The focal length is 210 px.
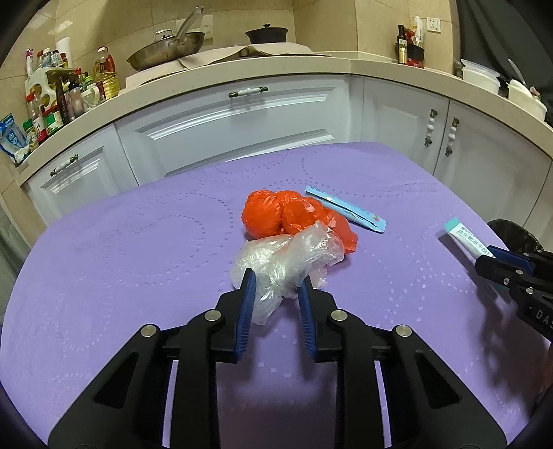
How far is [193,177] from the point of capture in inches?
11.74

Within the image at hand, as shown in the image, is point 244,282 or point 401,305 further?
point 401,305

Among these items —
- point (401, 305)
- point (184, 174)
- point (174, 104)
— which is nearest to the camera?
point (401, 305)

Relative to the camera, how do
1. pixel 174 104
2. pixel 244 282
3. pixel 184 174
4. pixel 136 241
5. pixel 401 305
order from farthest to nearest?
pixel 174 104
pixel 184 174
pixel 136 241
pixel 401 305
pixel 244 282

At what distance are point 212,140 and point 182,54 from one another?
0.380 meters

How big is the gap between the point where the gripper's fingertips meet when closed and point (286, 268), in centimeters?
1.5

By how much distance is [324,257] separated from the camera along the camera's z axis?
0.392 ft

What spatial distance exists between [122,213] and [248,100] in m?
0.488

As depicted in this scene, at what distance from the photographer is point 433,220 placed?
187mm

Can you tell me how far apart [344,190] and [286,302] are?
0.490ft

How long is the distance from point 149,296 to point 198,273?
0.051 meters

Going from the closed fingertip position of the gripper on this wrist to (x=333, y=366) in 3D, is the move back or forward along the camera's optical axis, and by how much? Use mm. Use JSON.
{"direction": "back", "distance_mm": 24}

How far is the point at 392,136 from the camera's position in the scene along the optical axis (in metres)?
0.610

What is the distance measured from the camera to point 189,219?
8.84 inches

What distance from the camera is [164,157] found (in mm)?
539

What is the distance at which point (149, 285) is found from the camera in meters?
0.161

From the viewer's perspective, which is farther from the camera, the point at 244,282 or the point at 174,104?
the point at 174,104

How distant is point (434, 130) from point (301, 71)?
0.442 meters

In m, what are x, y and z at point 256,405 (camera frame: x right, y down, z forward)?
(-0.013, 0.108, 0.091)

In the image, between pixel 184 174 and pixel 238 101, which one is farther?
pixel 238 101

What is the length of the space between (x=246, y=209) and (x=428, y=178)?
0.266m

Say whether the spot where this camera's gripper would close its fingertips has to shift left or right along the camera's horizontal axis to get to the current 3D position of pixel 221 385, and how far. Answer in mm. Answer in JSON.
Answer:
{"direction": "left", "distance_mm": 35}

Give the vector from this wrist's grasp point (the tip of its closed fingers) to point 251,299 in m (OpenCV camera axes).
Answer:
(-0.013, 0.003, -0.030)

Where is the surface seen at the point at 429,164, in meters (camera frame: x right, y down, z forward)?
(0.467, -0.180, 0.519)

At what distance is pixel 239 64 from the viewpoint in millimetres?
459

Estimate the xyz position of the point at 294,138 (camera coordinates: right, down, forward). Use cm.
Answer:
(6.0, -29.9, 70.7)

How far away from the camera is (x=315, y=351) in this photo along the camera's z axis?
0.065 meters
